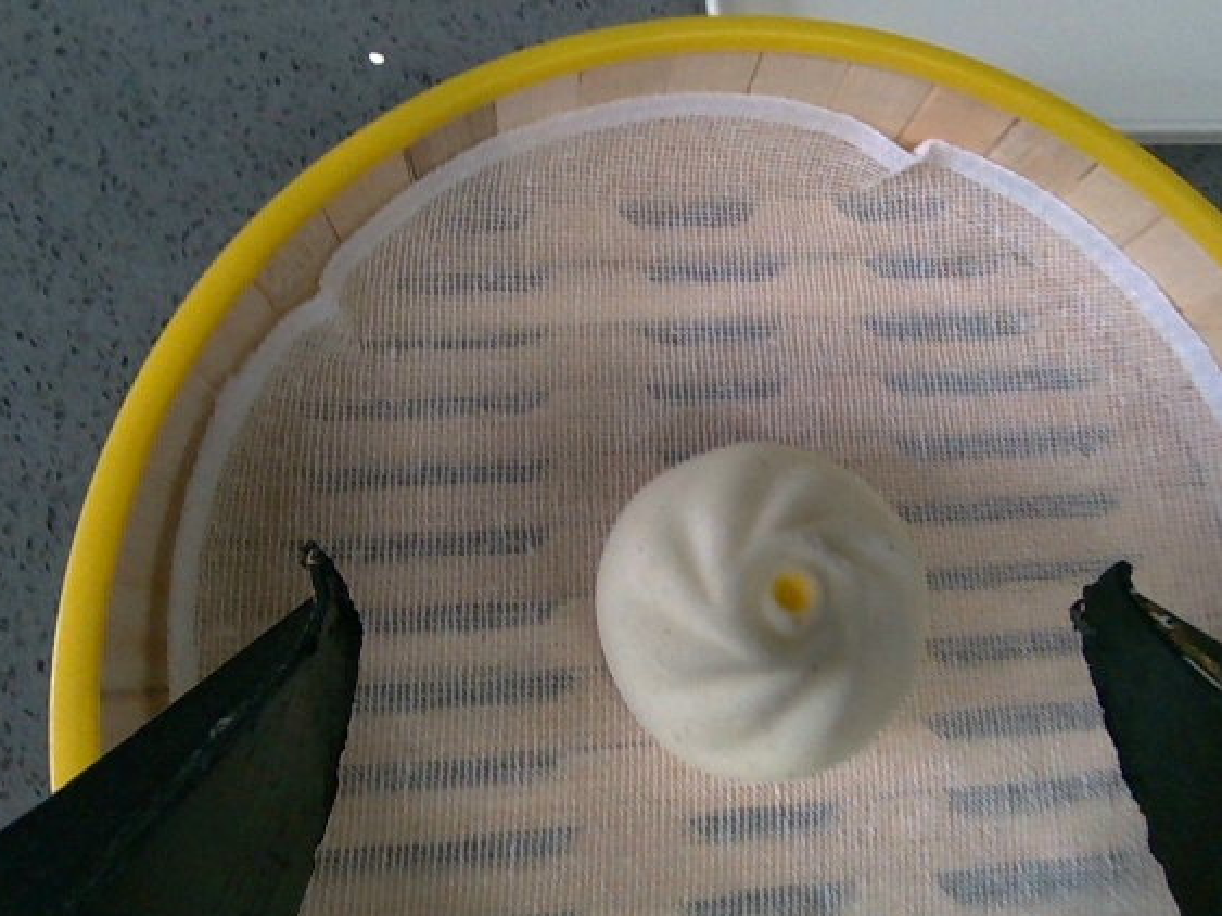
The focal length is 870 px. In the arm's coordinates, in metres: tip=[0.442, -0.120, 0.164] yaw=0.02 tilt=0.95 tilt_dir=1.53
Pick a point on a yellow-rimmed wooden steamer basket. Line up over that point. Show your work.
Yellow-rimmed wooden steamer basket: pixel (502, 806)
Where the gripper would land: (669, 659)
Offset right in the picture ≈ -0.024 m
Offset up in the picture ≈ -0.022 m
Picture right, in the arm's axes = (cos(yaw), sin(yaw)) = (cos(0.02), sin(0.02)) = (1.000, 0.020)
Picture up, in the arm's axes = (-sin(yaw), cos(yaw)) = (-0.020, 1.000)
Move = offset right × picture right + offset up × picture up = -0.024 × (1.000, 0.020) + (-0.022) × (-0.020, 1.000) = (-0.024, -0.022) m
Target = tip + move = (0.442, -0.120) + (-0.024, -0.022) = (0.418, -0.142) m
Length of the move = √((-0.024)² + (-0.022)²) = 0.033 m
Already lined up (within 0.02 m)? 0.033 ≥ 0.02, so no
